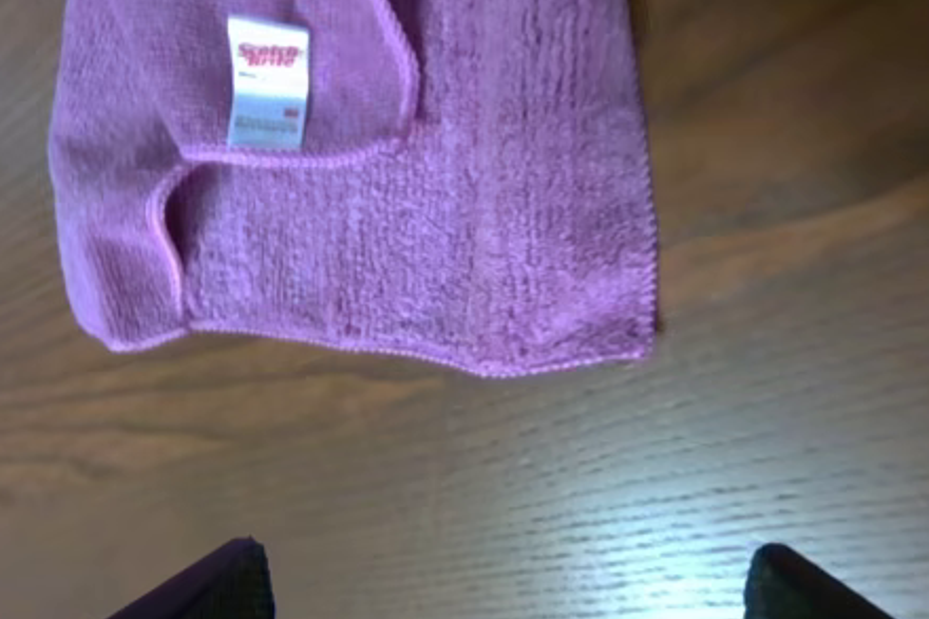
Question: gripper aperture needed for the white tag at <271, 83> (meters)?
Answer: 0.022 meters

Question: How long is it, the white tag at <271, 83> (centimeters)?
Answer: 3.2 centimeters

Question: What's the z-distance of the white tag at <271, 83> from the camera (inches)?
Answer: 7.5 inches

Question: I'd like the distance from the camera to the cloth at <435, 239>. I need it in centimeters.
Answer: 19.6 centimeters

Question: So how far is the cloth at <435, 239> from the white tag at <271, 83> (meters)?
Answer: 0.063 meters

